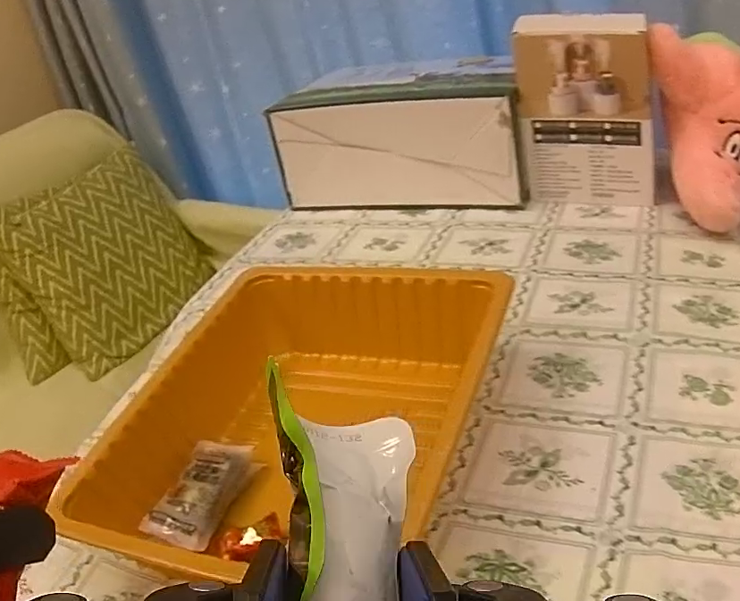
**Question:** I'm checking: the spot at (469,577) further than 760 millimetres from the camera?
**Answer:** No.

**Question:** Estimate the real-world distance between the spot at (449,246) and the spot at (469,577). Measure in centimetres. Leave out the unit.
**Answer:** 36

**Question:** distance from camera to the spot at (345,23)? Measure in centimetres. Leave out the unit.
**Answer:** 107

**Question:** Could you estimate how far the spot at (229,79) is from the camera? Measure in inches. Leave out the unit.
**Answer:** 52

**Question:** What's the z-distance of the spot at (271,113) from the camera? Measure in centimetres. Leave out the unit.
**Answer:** 72

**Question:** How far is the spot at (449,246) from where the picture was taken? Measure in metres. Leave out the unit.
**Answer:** 0.63

